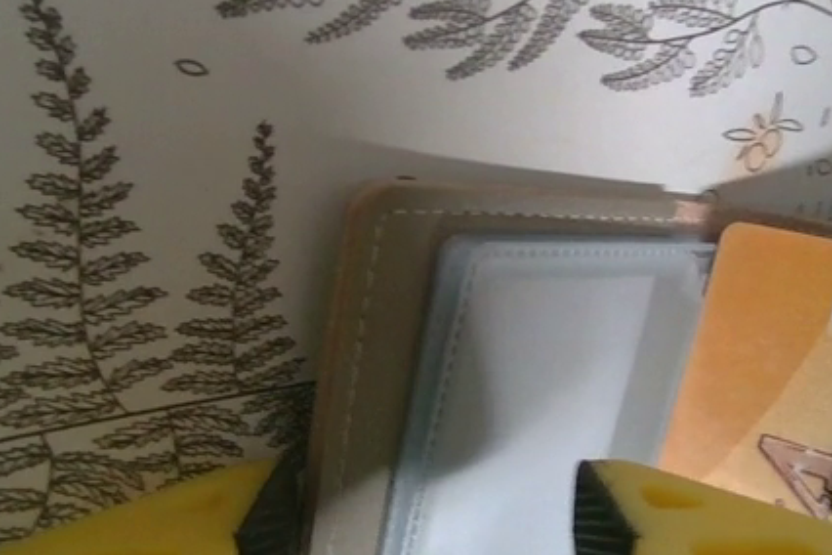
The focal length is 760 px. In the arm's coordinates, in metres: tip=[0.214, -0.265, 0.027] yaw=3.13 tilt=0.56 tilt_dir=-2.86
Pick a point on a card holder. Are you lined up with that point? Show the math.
Card holder: at (557, 337)
Going straight down, the gripper lands at: (393, 449)
Gap right in the picture: about 0.027 m
Gap up in the picture: about 0.010 m
Picture right, in the arm's axes = (cos(yaw), sin(yaw)) = (cos(3.13), sin(3.13)) = (-1.000, 0.012)
Picture up, in the arm's axes = (-sin(yaw), cos(yaw)) = (-0.012, -1.000)
Move = gap right * picture right + gap up * picture up = 0.027 * (-1.000, 0.012) + 0.010 * (-0.012, -1.000) = (-0.027, -0.010) m
Target = tip + move = (0.214, -0.265) + (-0.027, -0.010) = (0.187, -0.275) m
Distance to move = sqrt((-0.027)^2 + (-0.010)^2) = 0.029 m
Lined up (within 0.02 m)? 0.029 >= 0.02, so no
